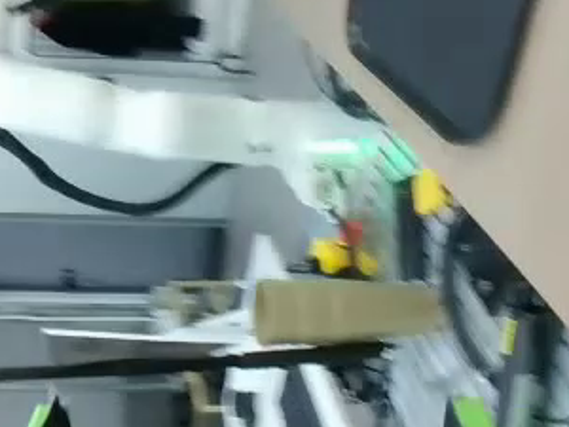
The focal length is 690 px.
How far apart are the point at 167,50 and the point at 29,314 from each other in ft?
5.707

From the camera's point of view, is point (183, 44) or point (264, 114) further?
point (183, 44)

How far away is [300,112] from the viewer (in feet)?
3.535

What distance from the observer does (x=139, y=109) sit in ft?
3.329

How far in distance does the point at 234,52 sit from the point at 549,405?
366.1 centimetres

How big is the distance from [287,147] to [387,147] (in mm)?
157

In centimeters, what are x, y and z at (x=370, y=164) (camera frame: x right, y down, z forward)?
(13.8, -7.9, 109.2)

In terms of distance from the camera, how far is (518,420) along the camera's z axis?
2.168 feet

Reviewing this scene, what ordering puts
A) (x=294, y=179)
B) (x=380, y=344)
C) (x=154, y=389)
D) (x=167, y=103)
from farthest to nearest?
1. (x=154, y=389)
2. (x=294, y=179)
3. (x=167, y=103)
4. (x=380, y=344)

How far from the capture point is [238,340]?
120.5cm

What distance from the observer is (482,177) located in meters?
0.566

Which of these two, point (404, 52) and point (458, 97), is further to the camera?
point (404, 52)

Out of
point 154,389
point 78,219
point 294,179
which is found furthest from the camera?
point 78,219

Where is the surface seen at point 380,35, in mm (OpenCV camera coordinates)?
(108, -198, 747)

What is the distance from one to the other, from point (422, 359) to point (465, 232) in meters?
0.217

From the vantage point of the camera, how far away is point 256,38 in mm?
3933

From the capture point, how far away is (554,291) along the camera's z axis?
473 millimetres

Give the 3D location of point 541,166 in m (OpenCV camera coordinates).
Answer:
(0.193, -0.035, 0.493)

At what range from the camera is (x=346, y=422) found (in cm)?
104.1

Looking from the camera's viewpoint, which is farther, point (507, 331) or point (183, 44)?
point (183, 44)

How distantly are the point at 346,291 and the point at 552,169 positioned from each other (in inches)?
16.20

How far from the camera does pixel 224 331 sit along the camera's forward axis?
4.041 ft

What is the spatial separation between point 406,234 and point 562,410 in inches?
14.48
